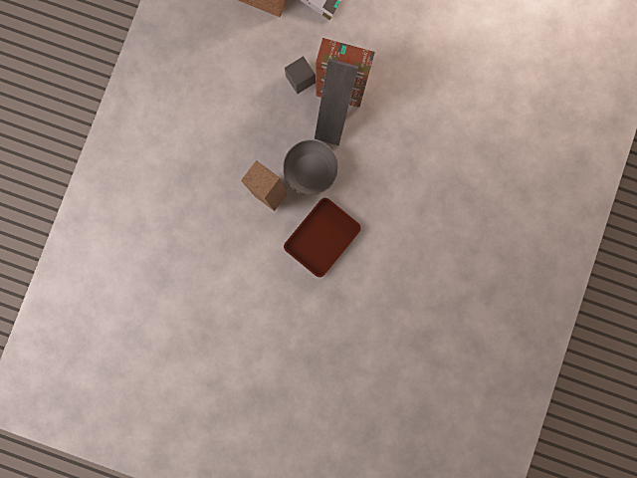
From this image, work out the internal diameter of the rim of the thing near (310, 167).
11.3 centimeters.
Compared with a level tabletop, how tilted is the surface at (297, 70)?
0°.
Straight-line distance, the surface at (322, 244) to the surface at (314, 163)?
17.8 centimeters.
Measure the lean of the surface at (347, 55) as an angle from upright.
90°.
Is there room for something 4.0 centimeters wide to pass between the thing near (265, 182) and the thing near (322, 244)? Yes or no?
Yes.
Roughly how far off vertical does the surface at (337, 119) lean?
28°.
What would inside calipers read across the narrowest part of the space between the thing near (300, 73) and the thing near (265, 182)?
20.3 centimeters.
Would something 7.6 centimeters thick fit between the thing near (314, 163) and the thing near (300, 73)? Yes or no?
Yes.
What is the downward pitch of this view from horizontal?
87°.
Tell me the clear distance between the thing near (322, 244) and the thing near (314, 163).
1.5 centimeters.
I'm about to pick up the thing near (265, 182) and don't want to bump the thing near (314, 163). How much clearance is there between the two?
1.4 centimeters.
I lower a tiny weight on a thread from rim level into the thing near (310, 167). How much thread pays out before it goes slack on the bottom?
4.4 centimeters.
